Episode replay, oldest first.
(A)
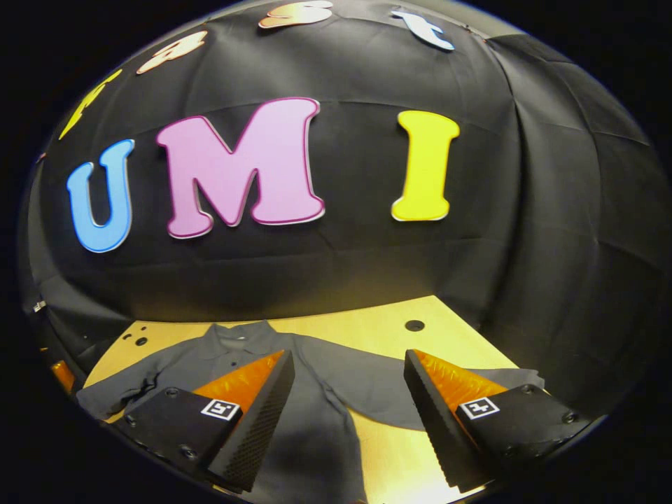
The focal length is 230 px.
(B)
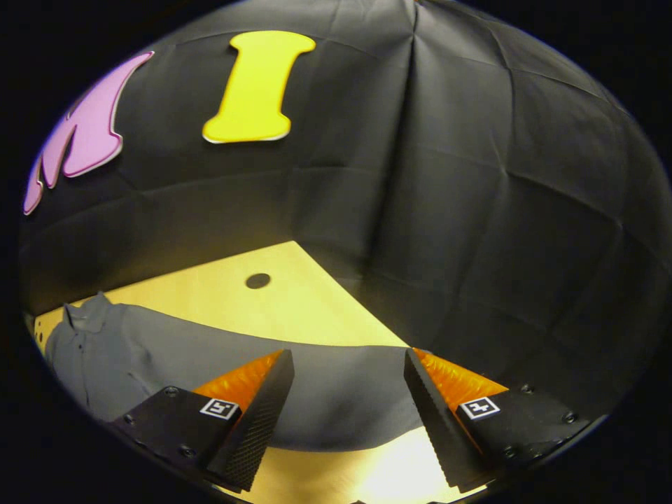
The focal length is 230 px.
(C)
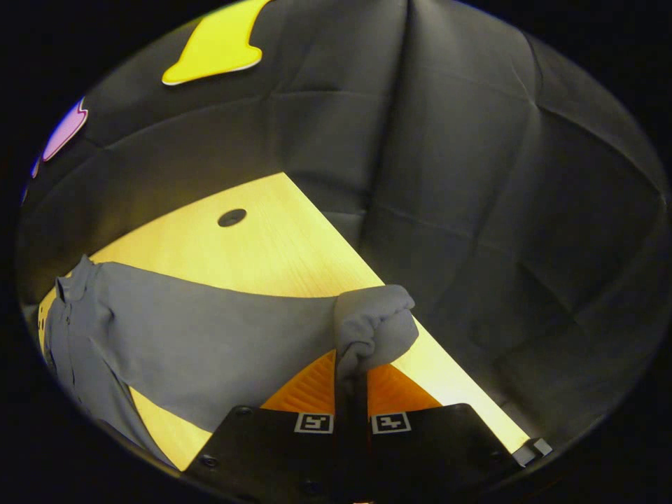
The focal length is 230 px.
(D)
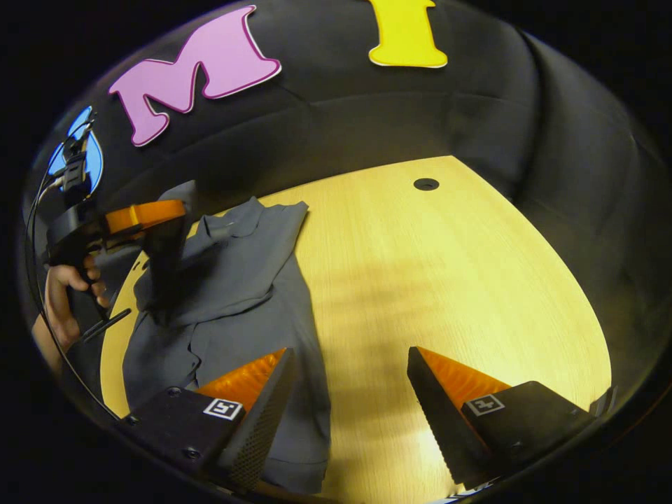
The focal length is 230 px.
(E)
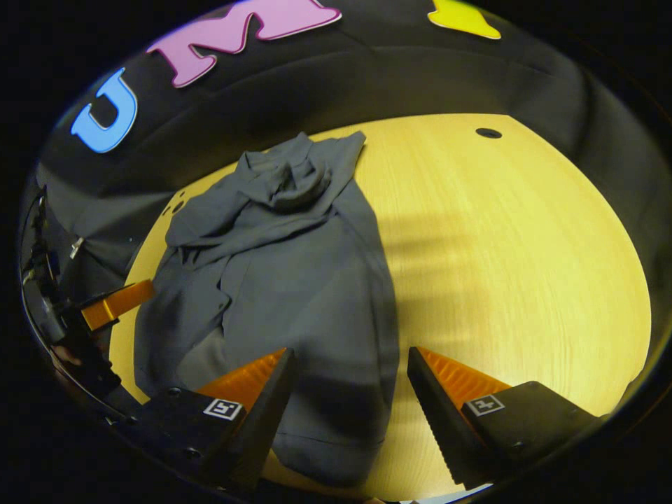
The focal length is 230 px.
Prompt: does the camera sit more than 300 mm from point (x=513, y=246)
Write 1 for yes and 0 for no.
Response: 0

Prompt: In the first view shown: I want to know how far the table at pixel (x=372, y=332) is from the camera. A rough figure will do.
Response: 520 mm

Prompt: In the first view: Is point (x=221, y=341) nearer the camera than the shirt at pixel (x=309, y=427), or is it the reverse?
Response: The shirt at pixel (x=309, y=427)

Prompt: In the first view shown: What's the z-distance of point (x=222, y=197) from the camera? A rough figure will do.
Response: 417 mm

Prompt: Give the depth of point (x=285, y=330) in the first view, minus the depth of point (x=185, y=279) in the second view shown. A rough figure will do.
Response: 153 mm

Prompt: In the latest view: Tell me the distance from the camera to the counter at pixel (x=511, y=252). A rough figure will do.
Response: 173 mm

